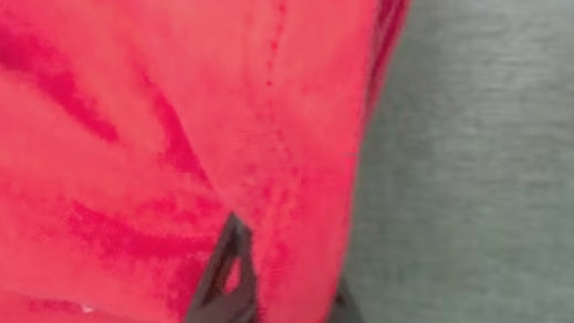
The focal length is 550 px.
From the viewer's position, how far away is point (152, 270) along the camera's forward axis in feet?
0.420

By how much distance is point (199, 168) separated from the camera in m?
0.118

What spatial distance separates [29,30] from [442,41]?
3.86 inches

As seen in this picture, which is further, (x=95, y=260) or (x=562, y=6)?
(x=95, y=260)

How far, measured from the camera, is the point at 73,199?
135mm

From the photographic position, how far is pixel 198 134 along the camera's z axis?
108mm

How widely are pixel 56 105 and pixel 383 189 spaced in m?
0.081

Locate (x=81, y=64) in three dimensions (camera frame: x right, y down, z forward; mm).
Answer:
(-49, -23, 128)

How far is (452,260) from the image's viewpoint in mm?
116

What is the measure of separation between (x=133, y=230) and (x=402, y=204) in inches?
2.53

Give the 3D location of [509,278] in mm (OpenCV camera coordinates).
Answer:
(46, 24, 113)

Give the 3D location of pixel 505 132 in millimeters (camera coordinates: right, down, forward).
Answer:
(44, -6, 111)

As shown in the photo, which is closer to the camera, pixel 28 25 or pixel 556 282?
pixel 556 282

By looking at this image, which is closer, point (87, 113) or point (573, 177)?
point (573, 177)

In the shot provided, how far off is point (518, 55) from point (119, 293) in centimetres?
10.4

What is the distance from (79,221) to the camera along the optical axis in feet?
0.441

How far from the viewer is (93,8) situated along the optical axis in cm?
12.2

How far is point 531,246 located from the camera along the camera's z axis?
111 millimetres

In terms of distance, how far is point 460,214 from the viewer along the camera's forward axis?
11.5 centimetres

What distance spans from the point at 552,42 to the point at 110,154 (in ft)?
0.320
